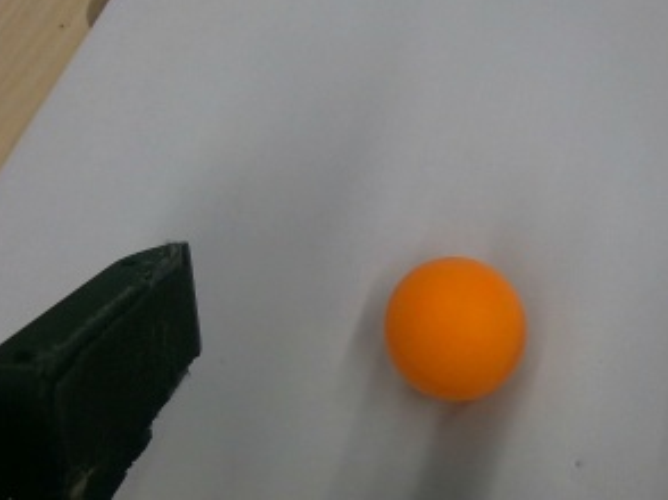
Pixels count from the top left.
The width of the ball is 3.9 centimetres.
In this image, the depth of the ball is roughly 12.7 centimetres.
